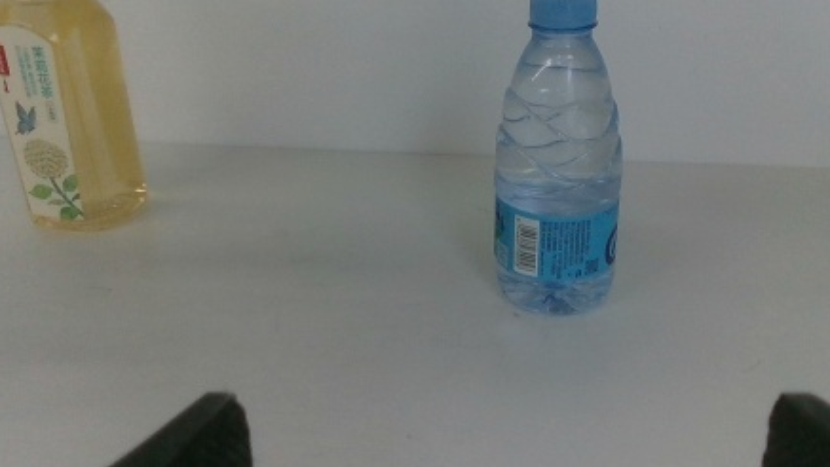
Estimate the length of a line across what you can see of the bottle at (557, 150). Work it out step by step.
Physical size ≈ 6.1 cm
Edges: (496, 150), (620, 150)
Size in pixels = 620 - 496 = 124 px
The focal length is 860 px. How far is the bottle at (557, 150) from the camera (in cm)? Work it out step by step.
Depth = focal length * physical size / size in pixels = 860 * 6.1 / 124 = 42.3 cm
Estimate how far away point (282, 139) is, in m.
0.672
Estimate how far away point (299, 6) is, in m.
0.618
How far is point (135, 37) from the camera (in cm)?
64.5
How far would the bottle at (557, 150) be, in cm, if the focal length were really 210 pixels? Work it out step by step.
Depth = focal length * physical size / size in pixels = 210 * 6.1 / 124 = 10.3 cm
